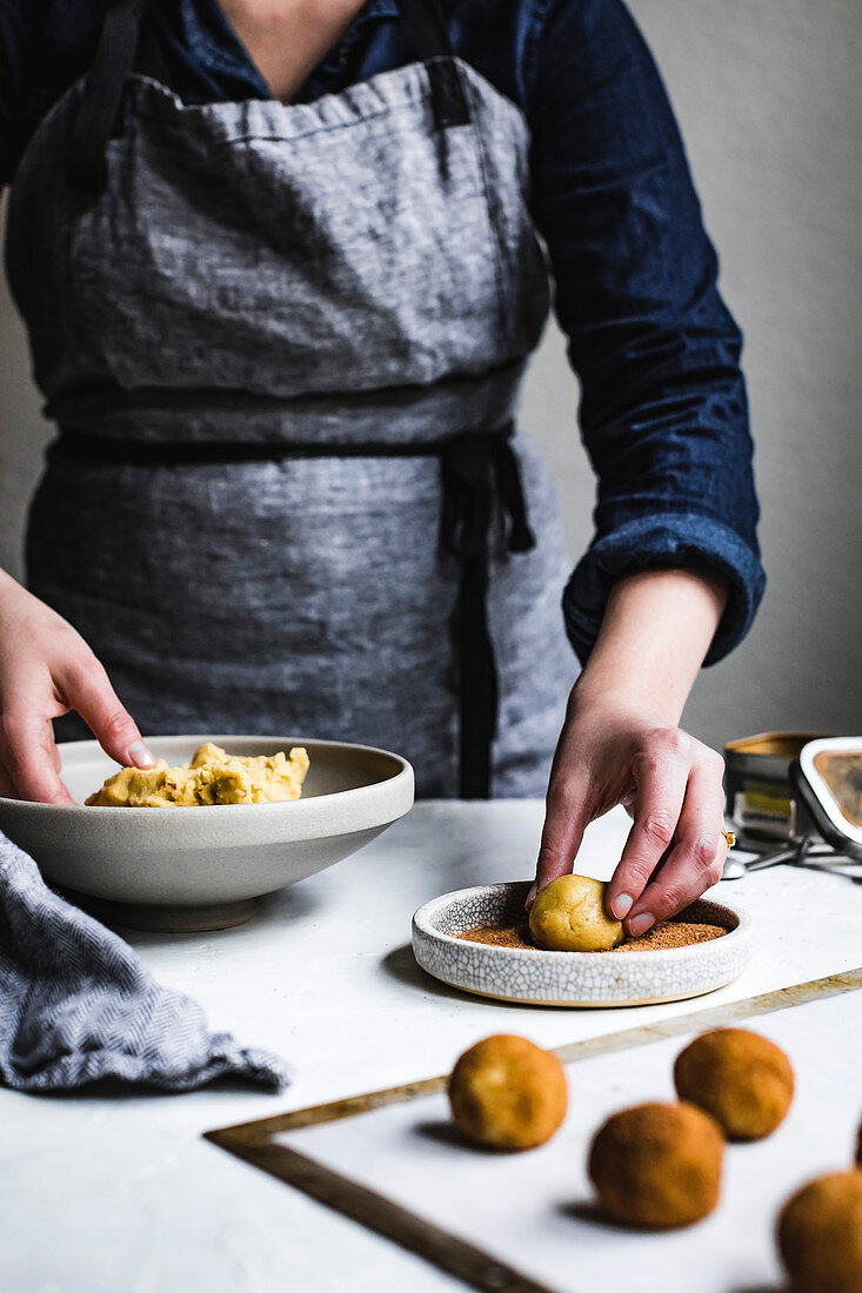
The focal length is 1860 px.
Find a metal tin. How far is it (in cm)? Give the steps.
Pixel: (763, 784)
Edge pixels: (757, 839), (770, 732)
Apparent size = sqrt((770 - 757)**2 + (839 - 732)**2) = 108 px
Real size ~ 5.7 cm
Depth = focal length * real size / apparent size = 1860 * 5.7 / 108 = 98.2 cm
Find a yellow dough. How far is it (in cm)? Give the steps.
Pixel: (208, 779)
Edge pixels: (87, 801), (307, 770)
Apparent size = sqrt((307 - 87)**2 + (801 - 770)**2) = 222 px
Real size ~ 9.4 cm
Depth = focal length * real size / apparent size = 1860 * 9.4 / 222 = 78.8 cm
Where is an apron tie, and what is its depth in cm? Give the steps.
Pixel: (468, 543)
Edge pixels: (474, 797), (481, 431)
Apparent size = sqrt((481 - 474)**2 + (797 - 431)**2) = 366 px
Real size ~ 23.0 cm
Depth = focal length * real size / apparent size = 1860 * 23.0 / 366 = 116.9 cm
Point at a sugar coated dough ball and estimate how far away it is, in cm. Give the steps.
Pixel: (657, 1165)
Edge pixels: (590, 1174), (722, 1156)
Apparent size = sqrt((722 - 590)**2 + (1174 - 1156)**2) = 133 px
Real size ~ 4.0 cm
Depth = focal length * real size / apparent size = 1860 * 4.0 / 133 = 55.9 cm
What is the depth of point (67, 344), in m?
1.116
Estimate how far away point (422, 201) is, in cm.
109.1
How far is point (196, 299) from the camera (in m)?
1.077
